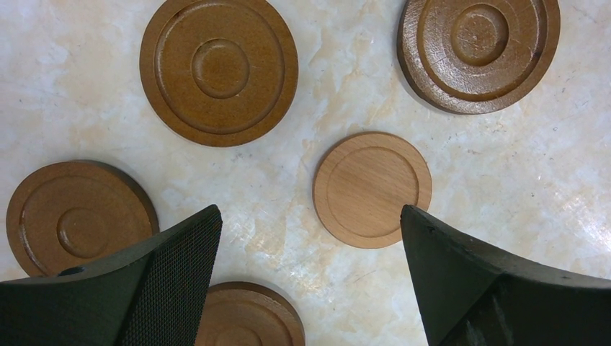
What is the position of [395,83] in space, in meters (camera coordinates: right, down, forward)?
(0.062, -0.066, 0.227)

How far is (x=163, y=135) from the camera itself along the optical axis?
0.231 metres

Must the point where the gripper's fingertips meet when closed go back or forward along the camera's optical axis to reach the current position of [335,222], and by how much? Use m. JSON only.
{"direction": "forward", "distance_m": 0.087}

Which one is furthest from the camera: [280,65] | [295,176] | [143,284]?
[295,176]

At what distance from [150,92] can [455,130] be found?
0.729 feet

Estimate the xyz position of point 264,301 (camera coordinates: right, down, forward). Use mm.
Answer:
(-36, 101, 243)

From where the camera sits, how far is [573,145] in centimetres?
23.7

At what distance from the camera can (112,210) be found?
0.754 feet

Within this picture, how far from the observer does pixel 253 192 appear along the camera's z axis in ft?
0.783

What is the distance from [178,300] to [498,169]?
238 mm

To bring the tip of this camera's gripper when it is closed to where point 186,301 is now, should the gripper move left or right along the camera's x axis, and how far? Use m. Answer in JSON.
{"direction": "left", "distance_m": 0.043}

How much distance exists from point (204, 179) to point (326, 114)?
104 millimetres

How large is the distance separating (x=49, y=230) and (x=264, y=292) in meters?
0.168

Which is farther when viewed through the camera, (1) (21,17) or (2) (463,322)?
(1) (21,17)

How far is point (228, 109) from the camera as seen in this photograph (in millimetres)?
220

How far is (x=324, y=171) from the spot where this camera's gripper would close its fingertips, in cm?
8.4

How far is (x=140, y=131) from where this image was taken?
0.230 m

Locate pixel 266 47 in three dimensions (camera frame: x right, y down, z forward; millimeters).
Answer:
(-30, -86, 213)

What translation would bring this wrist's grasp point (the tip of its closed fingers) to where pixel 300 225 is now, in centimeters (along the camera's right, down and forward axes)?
(-0.8, 2.2, 9.5)

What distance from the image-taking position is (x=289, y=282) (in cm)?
25.2

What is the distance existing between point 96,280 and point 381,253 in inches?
8.48

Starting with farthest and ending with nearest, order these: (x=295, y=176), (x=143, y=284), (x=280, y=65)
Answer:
(x=295, y=176) > (x=280, y=65) > (x=143, y=284)

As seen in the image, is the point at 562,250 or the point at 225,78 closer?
the point at 225,78

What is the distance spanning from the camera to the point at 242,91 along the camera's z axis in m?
0.219

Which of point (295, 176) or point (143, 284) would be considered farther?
point (295, 176)

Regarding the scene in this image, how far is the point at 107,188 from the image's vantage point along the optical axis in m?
0.225

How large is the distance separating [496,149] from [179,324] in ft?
0.783
